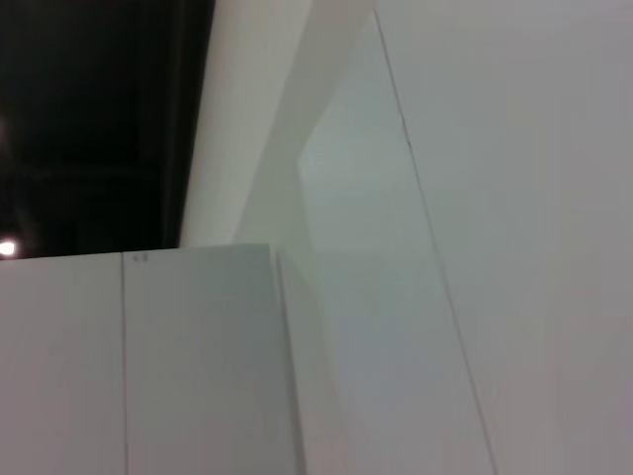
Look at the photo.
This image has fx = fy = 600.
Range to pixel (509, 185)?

Approximately 449 millimeters.

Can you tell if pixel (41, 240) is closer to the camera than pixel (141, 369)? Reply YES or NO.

NO.

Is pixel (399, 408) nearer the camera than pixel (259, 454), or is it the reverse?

Pixel (399, 408).

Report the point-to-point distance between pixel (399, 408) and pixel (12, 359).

Approximately 678 millimeters.

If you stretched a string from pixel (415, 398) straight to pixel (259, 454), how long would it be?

Approximately 493 millimeters.

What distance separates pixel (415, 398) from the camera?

Approximately 607 millimeters.

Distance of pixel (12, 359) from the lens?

Approximately 982 millimeters.

